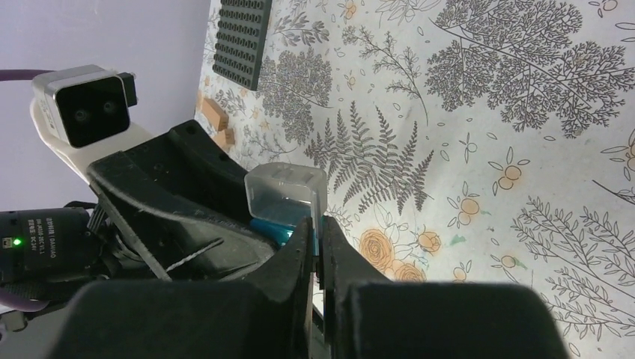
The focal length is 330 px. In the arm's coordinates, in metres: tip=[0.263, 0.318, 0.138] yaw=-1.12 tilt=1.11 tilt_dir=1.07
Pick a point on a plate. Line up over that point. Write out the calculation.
Plate: at (242, 34)
Going straight down, the gripper lands at: (458, 200)
Gap right in the picture ≈ -0.300 m
Gap up in the picture ≈ 0.207 m
Picture right, in the arm's axes = (cos(yaw), sin(yaw)) = (cos(-1.12), sin(-1.12)) = (0.436, -0.900)
Picture up, in the arm's axes = (-sin(yaw), cos(yaw)) = (0.900, 0.436)
Move = gap right × picture right + gap up × picture up = -0.300 × (0.436, -0.900) + 0.207 × (0.900, 0.436) = (0.055, 0.360) m
Target = tip + move = (0.263, 0.318) + (0.055, 0.360) = (0.318, 0.678) m
Length of the move = √(0.055² + 0.360²) = 0.364 m
Lined up before the move (within 0.02 m)? 0.364 ≥ 0.02, so no
